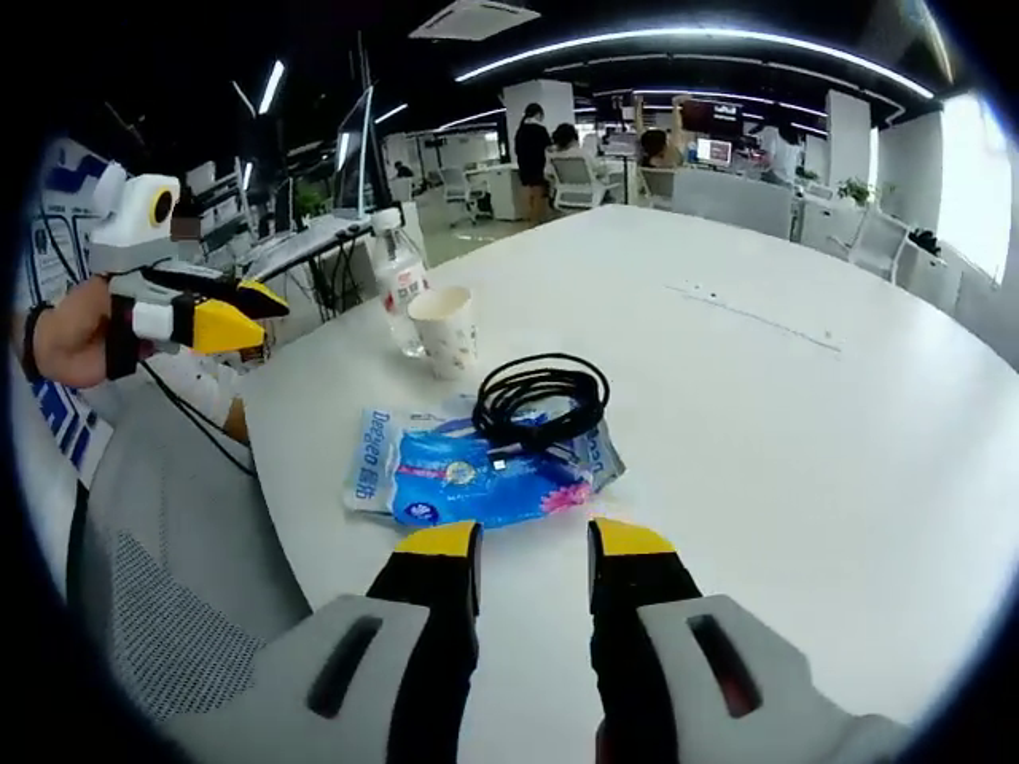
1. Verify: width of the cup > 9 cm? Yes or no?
No.
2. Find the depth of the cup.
30.7 cm.
